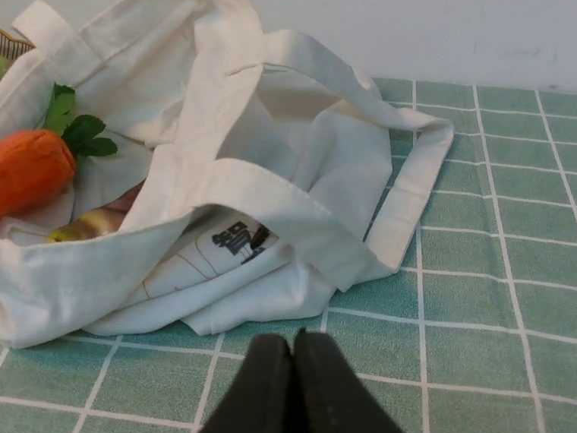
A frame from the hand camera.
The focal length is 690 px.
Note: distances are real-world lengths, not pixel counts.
distance the point at (427, 372) to the point at (430, 153) - 19.3 centimetres
distance from camera to the point at (499, 206) - 43.7 centimetres
camera range to the point at (149, 136) - 44.4 centimetres
the point at (17, 363) camera range - 30.9 centimetres
distance between the point at (7, 186) and the point at (149, 136) - 13.1 centimetres
true distance the point at (60, 153) to the point at (17, 363) - 11.0 centimetres
depth reading for the point at (60, 153) - 35.6 centimetres
the point at (427, 372) distance from viewpoint - 32.5 centimetres
